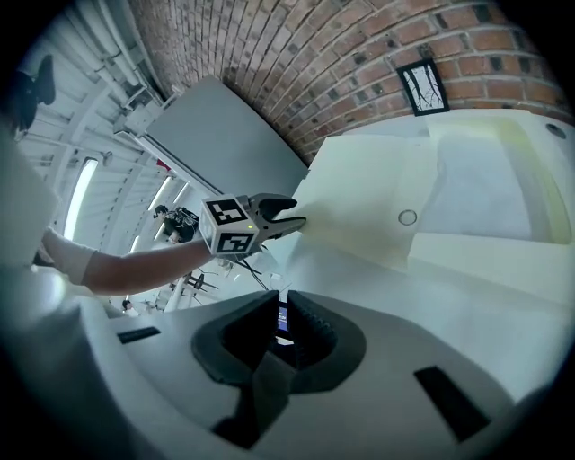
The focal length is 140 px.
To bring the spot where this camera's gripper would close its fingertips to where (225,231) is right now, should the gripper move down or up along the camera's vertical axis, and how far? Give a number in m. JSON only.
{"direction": "up", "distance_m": 0.046}

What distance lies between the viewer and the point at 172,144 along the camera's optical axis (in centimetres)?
51.9

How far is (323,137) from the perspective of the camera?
2.113 feet

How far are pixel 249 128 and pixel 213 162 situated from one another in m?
0.281

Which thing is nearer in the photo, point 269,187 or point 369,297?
point 369,297

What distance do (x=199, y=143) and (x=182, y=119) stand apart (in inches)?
6.99

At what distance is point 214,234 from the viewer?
175mm

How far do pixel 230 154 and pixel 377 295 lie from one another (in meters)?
0.828

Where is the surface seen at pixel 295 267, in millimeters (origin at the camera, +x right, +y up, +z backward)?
(22, -96, -307)

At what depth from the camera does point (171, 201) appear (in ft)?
11.347

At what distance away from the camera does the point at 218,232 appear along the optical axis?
17.5 cm

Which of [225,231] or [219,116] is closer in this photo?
[225,231]

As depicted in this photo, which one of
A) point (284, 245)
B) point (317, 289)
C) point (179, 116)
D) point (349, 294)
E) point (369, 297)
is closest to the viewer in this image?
point (369, 297)

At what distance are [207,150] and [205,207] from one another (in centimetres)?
63.6

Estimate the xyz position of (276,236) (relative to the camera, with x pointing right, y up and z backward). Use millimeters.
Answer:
(-18, -21, -270)

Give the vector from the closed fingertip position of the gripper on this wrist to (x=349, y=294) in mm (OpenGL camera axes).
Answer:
(108, -54, -82)

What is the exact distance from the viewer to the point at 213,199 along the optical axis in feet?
0.668

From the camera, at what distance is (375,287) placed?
0.166 m

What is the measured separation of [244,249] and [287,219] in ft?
0.346

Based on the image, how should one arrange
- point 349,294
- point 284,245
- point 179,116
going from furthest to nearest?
point 179,116 → point 284,245 → point 349,294

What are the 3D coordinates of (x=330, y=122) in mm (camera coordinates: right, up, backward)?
(209, 484, -531)

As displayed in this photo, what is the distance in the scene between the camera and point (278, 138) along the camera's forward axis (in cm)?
75.9

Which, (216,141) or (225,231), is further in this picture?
(216,141)

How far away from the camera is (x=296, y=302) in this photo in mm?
86

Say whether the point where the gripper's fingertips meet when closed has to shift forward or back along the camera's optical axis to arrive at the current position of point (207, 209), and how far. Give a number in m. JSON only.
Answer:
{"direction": "forward", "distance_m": 0.079}

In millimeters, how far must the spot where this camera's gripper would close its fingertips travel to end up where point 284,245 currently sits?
275

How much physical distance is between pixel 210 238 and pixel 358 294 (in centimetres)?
23.7
